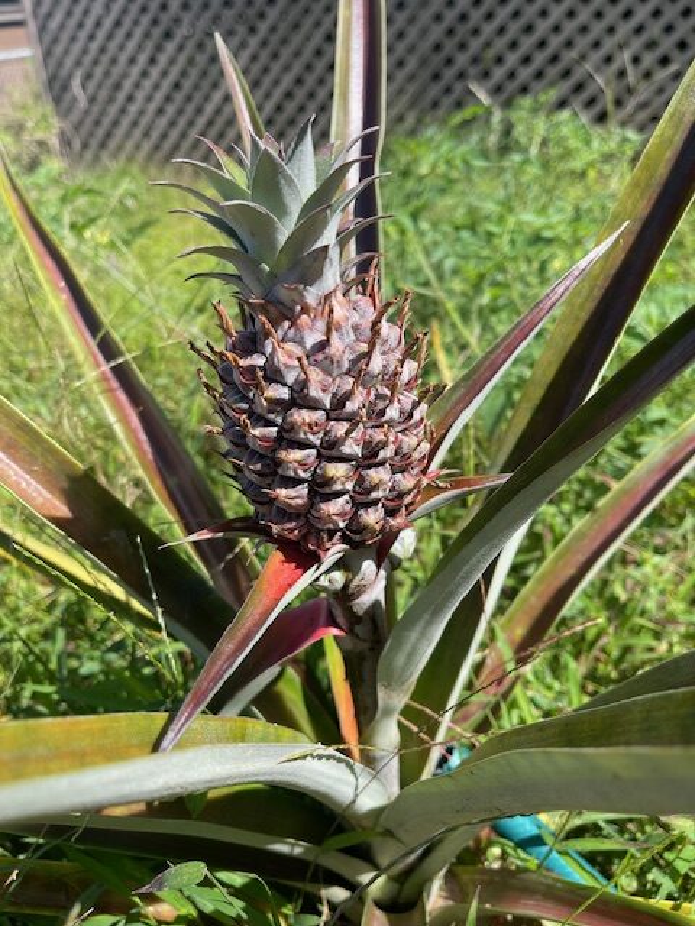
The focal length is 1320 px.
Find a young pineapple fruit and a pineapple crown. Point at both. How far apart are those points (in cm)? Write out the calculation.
Young pineapple fruit: pixel (312, 355), depth: about 62.0 cm
Pineapple crown: pixel (283, 217), depth: about 62.0 cm
Difference across the image: about 6.6 cm
Depth difference = 62.0 - 62.0 = 0.0 cm
Straight-line distance = sqrt(difference across the image^2 + depth difference^2) = sqrt(6.6^2 + 0.0^2) = 6.6 cm
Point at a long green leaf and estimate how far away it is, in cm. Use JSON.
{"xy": [216, 844], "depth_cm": 71.5}
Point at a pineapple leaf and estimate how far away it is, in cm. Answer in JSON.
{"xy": [500, 359], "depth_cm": 65.3}
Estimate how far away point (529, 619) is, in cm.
80.5
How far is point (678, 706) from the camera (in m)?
0.491
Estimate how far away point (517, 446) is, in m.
0.733
